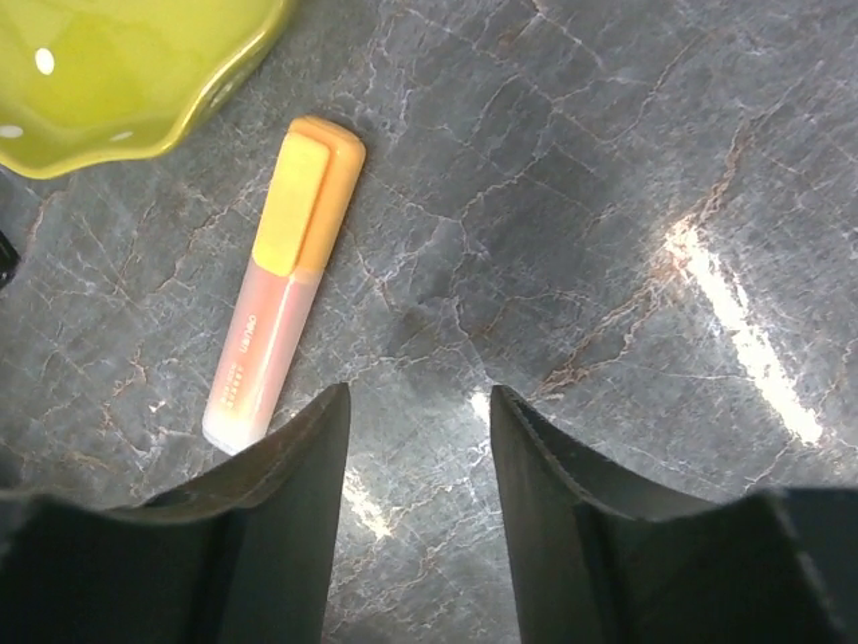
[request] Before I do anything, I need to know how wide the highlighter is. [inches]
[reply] 0.8
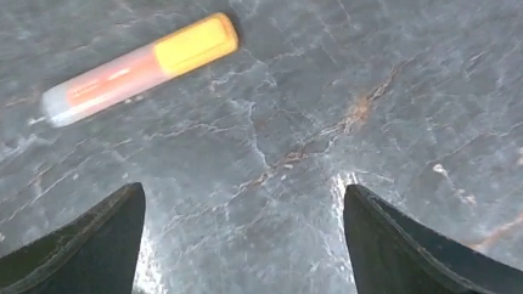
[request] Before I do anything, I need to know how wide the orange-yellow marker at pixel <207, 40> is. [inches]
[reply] 0.9
